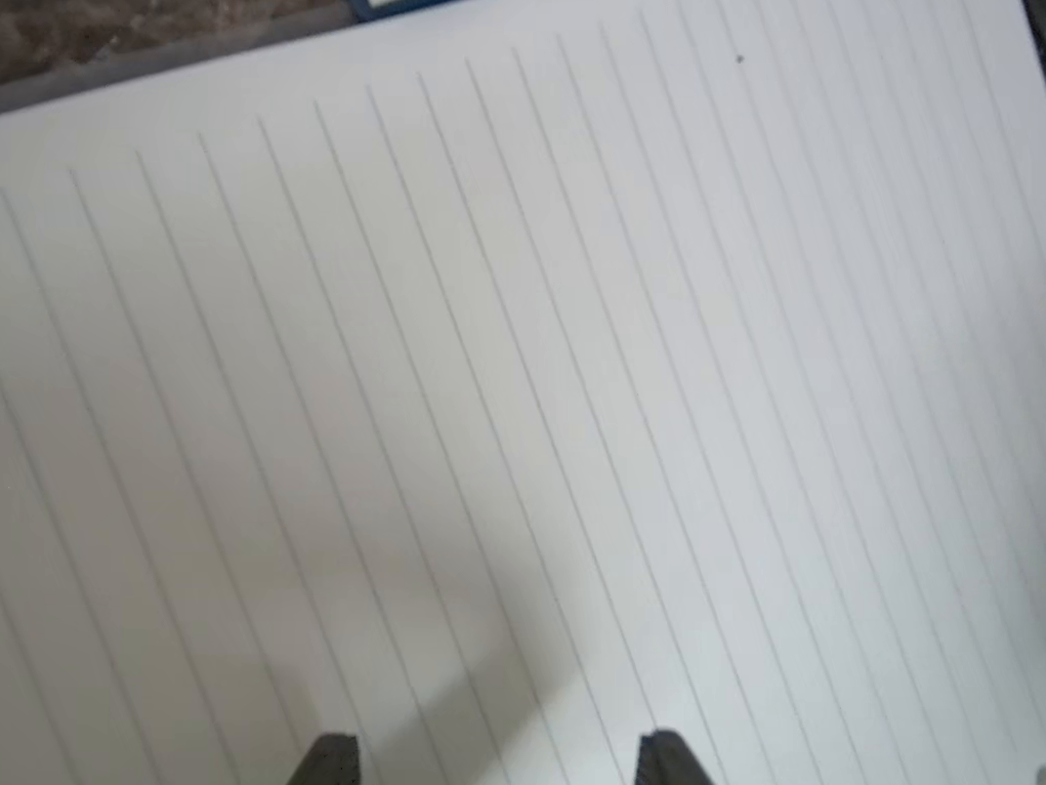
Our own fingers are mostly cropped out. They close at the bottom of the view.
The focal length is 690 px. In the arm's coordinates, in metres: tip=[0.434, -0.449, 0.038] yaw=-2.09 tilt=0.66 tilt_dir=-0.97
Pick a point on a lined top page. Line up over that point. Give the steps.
Lined top page: pixel (373, 364)
Going straight down, the gripper lands at: (459, 724)
Gap right in the picture ≈ -0.016 m
Gap up in the picture ≈ 0.054 m
Picture right, in the arm's axes = (cos(yaw), sin(yaw)) = (cos(-2.09), sin(-2.09)) = (-0.496, -0.868)
Picture up, in the arm's axes = (-sin(yaw), cos(yaw)) = (0.868, -0.496)
Move = gap right × picture right + gap up × picture up = -0.016 × (-0.496, -0.868) + 0.054 × (0.868, -0.496) = (0.055, -0.013) m
Target = tip + move = (0.434, -0.449) + (0.055, -0.013) = (0.489, -0.462) m
Length of the move = √(0.055² + (-0.013)²) = 0.057 m
Already lined up (within 0.02 m)? 0.057 ≥ 0.02, so no
